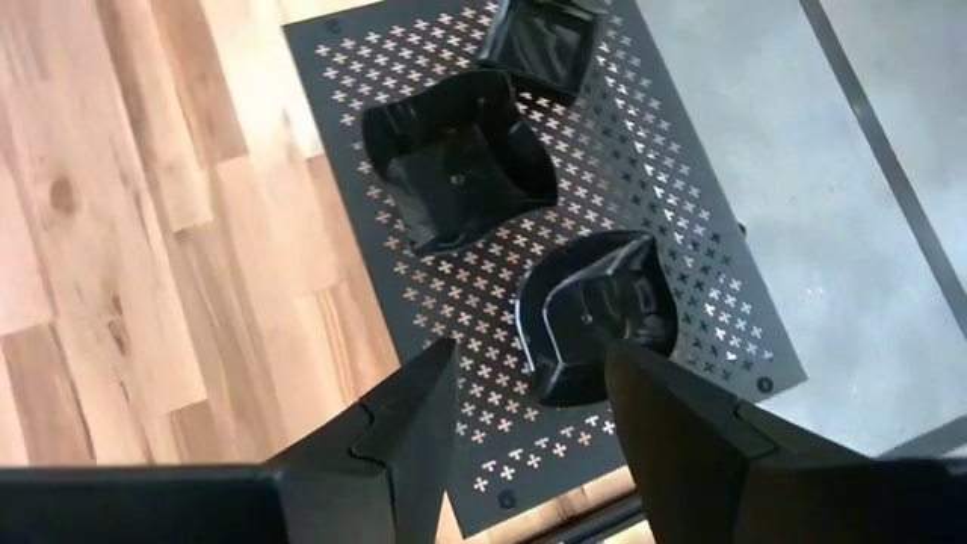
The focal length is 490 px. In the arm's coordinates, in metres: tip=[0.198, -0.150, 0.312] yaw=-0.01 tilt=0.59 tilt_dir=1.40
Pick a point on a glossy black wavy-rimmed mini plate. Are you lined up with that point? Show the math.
Glossy black wavy-rimmed mini plate: pixel (458, 156)
Where the gripper would land: (479, 372)
Offset right in the image ≈ -0.015 m
Offset up in the image ≈ 0.126 m
Image right, in the arm's axes = (cos(yaw), sin(yaw)) = (cos(-0.01), sin(-0.01)) = (1.000, -0.010)
Image up, in the arm's axes = (-sin(yaw), cos(yaw)) = (0.010, 1.000)
Move = offset right · image right + offset up · image up = -0.015 · (1.000, -0.010) + 0.126 · (0.010, 1.000) = (-0.014, 0.126) m
Target = tip + move = (0.198, -0.150) + (-0.014, 0.126) = (0.184, -0.024) m
Distance to move = √((-0.014)² + 0.126²) = 0.127 m
Lined up (within 0.02 m)? 0.127 ≥ 0.02, so no
